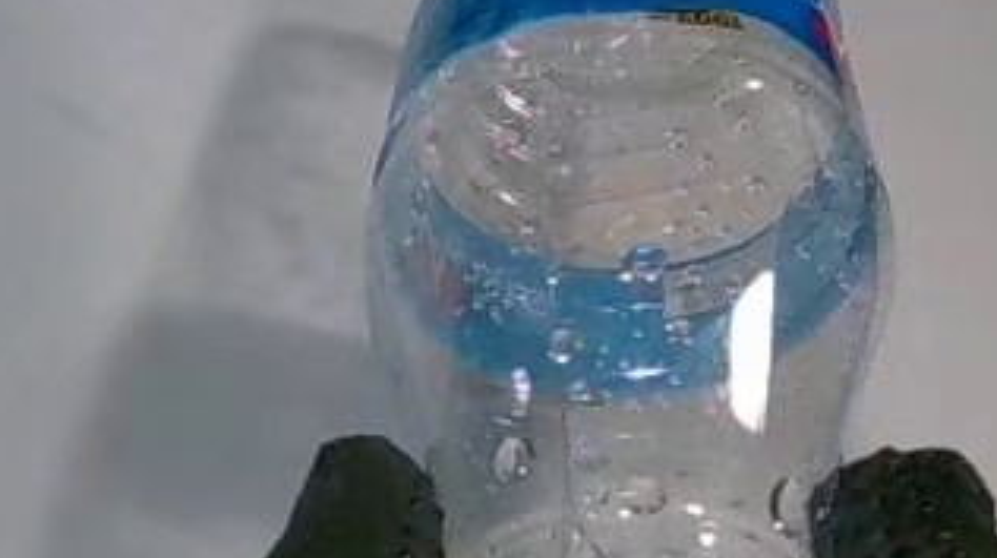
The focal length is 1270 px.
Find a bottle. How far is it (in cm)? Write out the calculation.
Pixel: (632, 206)
Edge pixels: (380, 345), (866, 345)
Size in pixels = 866 - 380 = 486 px
Real size ≈ 4.4 cm
Distance from the camera = focal length · real size / size in pixels = 1270 · 4.4 / 486 = 11.5 cm
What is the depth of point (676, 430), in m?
0.097
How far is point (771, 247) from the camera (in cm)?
10.9
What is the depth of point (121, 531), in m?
0.150
